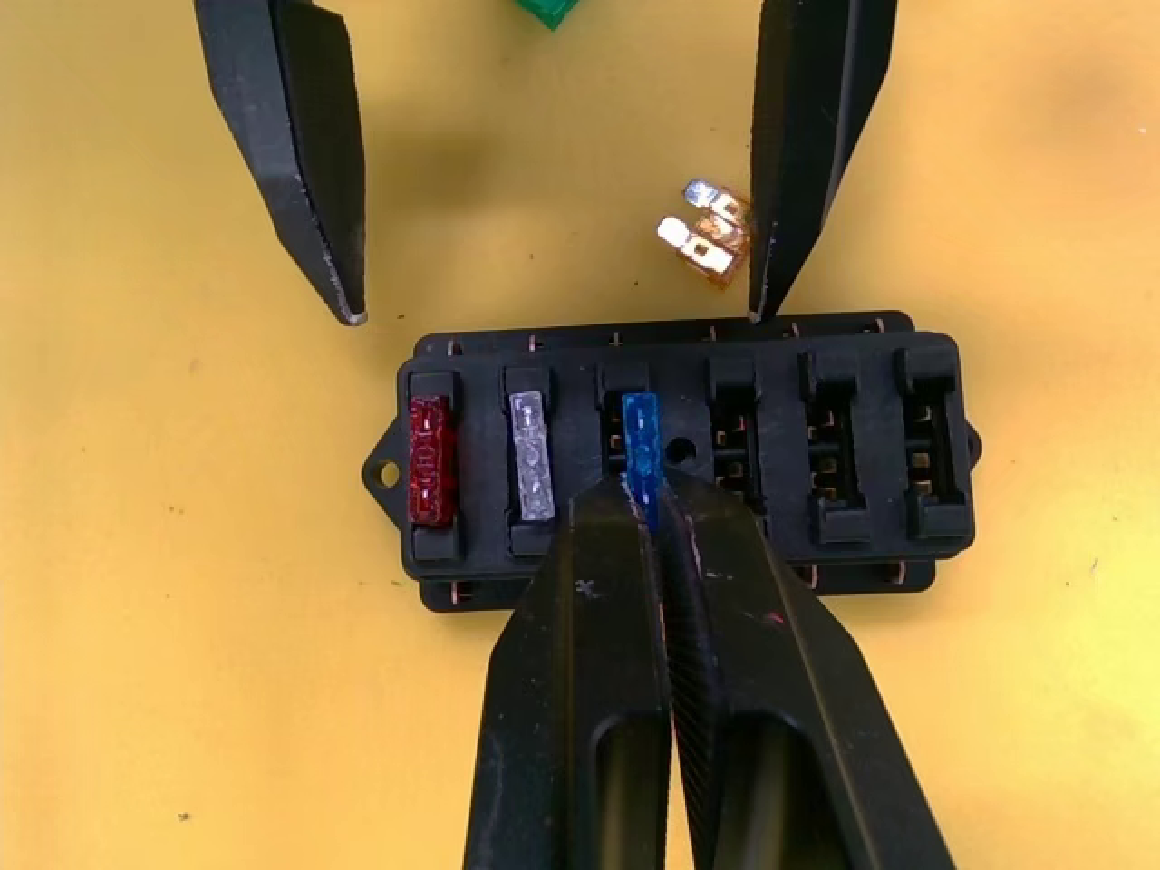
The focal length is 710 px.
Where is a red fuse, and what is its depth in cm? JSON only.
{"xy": [430, 463], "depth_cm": 10.6}
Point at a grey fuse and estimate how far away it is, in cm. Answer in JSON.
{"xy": [528, 455], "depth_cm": 10.7}
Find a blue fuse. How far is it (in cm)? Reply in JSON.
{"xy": [638, 437], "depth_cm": 10.2}
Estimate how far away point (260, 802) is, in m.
0.13
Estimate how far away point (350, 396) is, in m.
0.14
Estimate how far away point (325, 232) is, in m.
0.11
